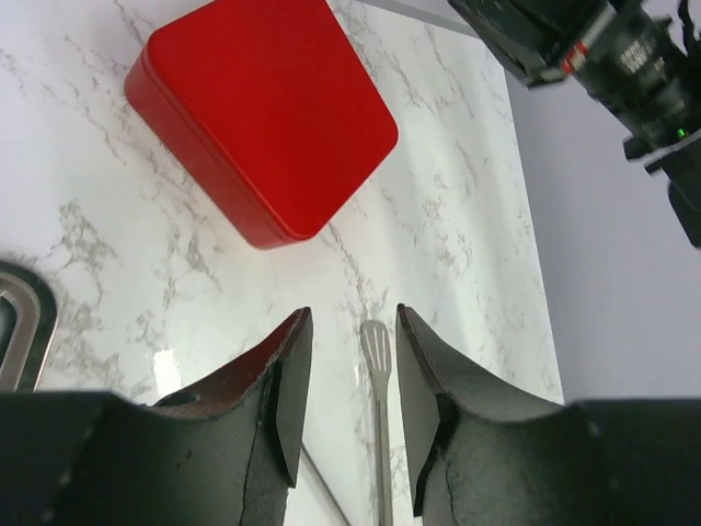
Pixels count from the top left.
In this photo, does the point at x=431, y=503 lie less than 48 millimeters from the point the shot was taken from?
Nope
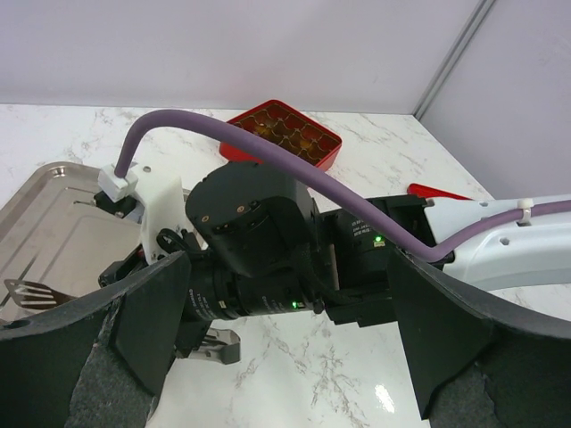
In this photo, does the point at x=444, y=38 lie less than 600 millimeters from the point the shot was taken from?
Nope
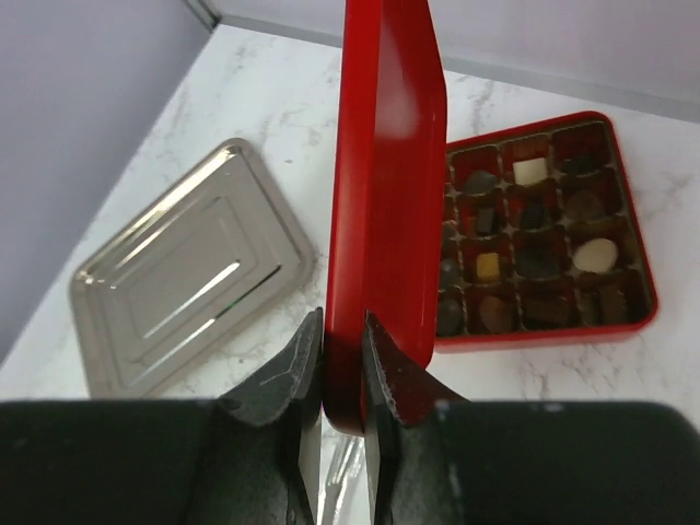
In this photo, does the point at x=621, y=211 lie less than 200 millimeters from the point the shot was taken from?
Nope
